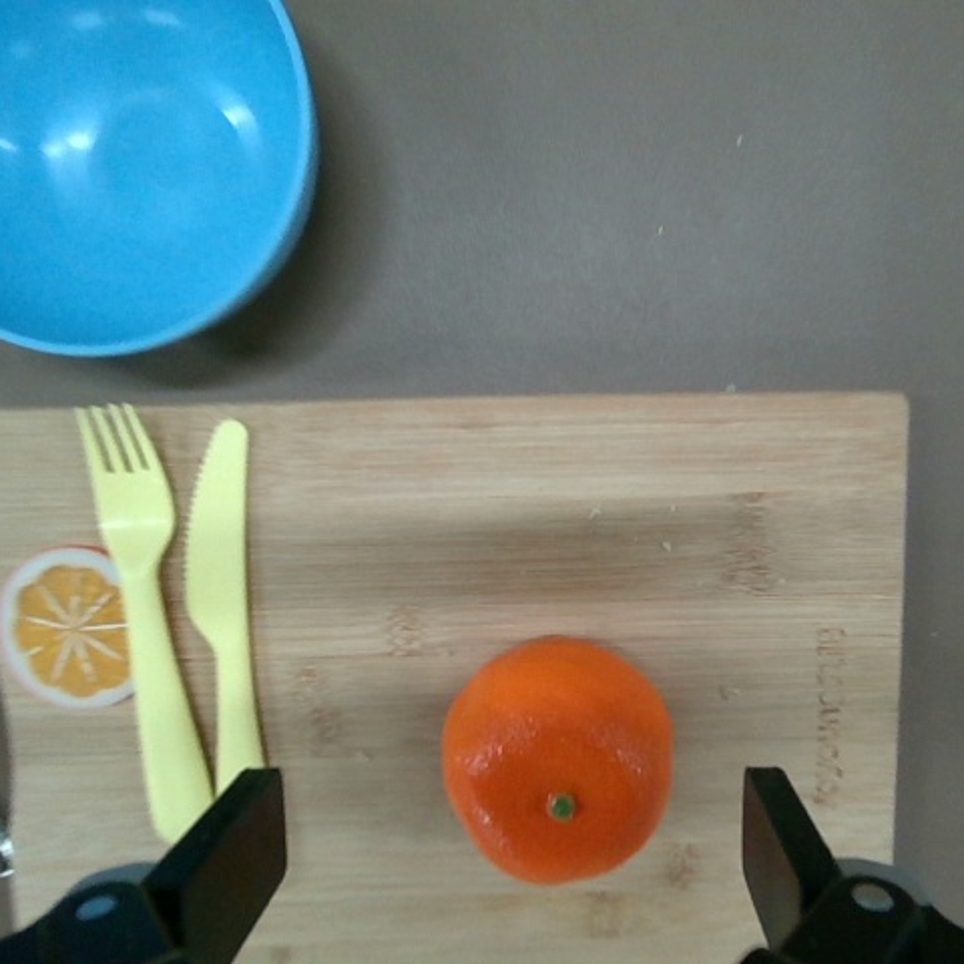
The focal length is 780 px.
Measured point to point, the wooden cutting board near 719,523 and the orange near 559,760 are 100mm apart.
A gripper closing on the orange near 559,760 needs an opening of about 71mm.
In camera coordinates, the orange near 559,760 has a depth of 227mm.
